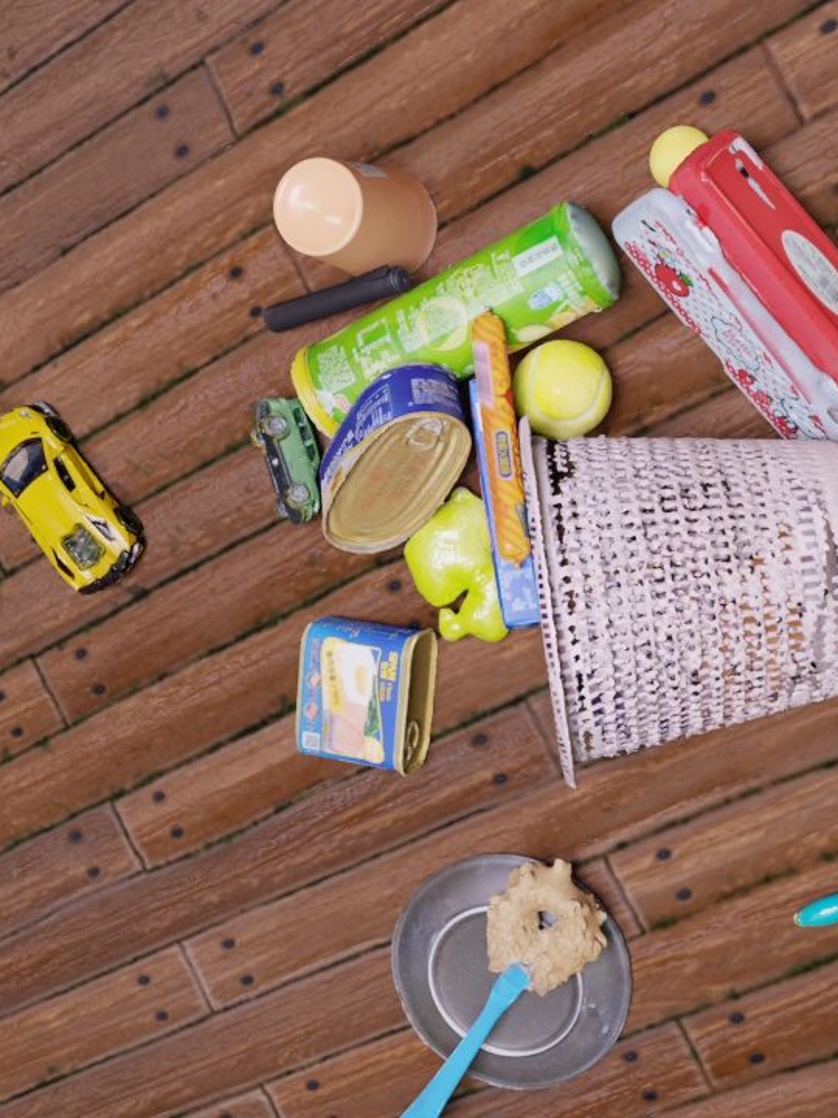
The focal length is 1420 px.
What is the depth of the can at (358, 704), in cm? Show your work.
Edges: (365, 620), (365, 766)
Actual size ≈ 10.2 cm
Size in pixels = 766 - 620 = 146 px
Depth = focal length * actual size / size in pixels = 1420 * 10.2 / 146 = 99.2 cm
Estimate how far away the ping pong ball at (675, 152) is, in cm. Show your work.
Edges: (699, 128), (654, 181)
Actual size ≈ 4.4 cm
Size in pixels = sqrt((699 - 654)^2 + (181 - 128)^2) = 70 px
Depth = focal length * actual size / size in pixels = 1420 * 4.4 / 70 = 89.3 cm
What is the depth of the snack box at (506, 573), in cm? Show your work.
Edges: (475, 380), (511, 630)
Actual size ≈ 16.4 cm
Size in pixels = sqrt((511 - 475)^2 + (630 - 380)^2) = 253 px
Depth = focal length * actual size / size in pixels = 1420 * 16.4 / 253 = 92.0 cm
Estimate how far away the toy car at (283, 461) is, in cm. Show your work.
Edges: (270, 397), (311, 519)
Actual size ≈ 9.1 cm
Size in pixels = sqrt((311 - 270)^2 + (519 - 397)^2) = 129 px
Depth = focal length * actual size / size in pixels = 1420 * 9.1 / 129 = 100.2 cm
